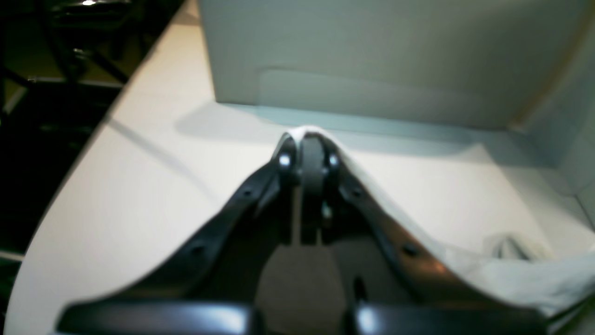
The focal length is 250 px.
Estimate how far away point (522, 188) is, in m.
0.53
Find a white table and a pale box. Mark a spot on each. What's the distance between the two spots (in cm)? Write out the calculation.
White table: at (140, 196), depth ≈ 41.5 cm
Pale box: at (372, 60), depth ≈ 51.9 cm
Offset across the image ≈ 49.2 cm
Depth offset = 51.9 − 41.5 = 10.4 cm
Total distance = √(offset across the image² + depth offset²) = √(49.2² + 10.4²) = 50.3 cm
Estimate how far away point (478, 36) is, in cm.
48.7
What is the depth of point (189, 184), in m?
0.44
